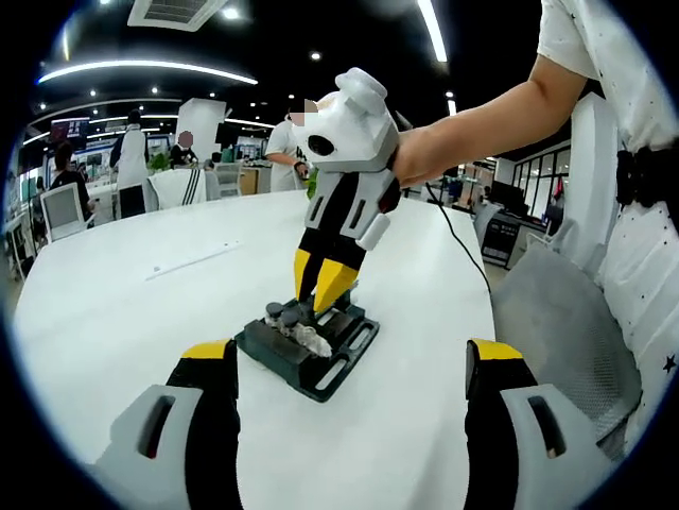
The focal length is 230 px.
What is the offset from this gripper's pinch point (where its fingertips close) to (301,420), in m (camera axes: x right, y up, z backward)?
(-0.047, -0.105, -0.044)

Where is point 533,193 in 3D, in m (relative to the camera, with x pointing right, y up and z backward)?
(4.592, 1.282, -4.054)

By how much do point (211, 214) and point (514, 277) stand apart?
980mm

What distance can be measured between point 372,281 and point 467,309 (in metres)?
0.197

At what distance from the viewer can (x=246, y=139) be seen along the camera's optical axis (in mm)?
5426

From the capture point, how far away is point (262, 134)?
18.424 feet

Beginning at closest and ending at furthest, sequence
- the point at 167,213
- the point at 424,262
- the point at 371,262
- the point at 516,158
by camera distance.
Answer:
the point at 371,262, the point at 424,262, the point at 167,213, the point at 516,158

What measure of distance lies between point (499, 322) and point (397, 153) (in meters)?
0.364

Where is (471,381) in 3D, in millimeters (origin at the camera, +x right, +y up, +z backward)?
(53, -59, -73)

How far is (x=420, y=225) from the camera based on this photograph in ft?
3.179

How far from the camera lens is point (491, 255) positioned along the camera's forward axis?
261.3 cm

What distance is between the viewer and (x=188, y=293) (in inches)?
11.82

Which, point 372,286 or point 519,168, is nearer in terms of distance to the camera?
point 372,286

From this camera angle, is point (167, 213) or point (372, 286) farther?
point (167, 213)

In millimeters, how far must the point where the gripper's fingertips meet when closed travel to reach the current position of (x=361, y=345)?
164

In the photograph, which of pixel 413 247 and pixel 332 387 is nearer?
pixel 332 387

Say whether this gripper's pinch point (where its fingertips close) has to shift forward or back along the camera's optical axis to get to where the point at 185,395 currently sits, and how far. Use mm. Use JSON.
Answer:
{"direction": "back", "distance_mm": 68}

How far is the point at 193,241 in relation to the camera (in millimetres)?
493

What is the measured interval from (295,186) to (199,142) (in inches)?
181.61

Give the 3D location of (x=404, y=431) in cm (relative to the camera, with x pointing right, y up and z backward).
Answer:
(5.4, -17.9, -15.5)

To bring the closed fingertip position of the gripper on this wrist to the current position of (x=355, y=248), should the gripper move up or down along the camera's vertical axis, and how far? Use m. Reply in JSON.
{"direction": "up", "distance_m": 0.057}

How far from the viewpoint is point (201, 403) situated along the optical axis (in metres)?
0.049

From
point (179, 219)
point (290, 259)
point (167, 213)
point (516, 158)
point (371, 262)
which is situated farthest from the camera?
point (516, 158)

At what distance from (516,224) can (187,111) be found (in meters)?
7.034

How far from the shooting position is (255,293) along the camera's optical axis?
34.5 centimetres

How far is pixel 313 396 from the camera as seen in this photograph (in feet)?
0.605

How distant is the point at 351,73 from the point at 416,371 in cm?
31.2
